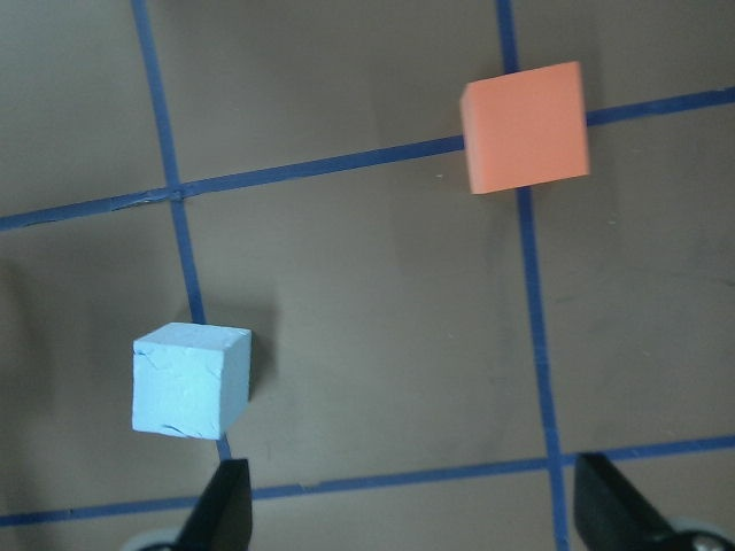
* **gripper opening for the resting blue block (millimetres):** 77
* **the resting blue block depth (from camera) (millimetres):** 335
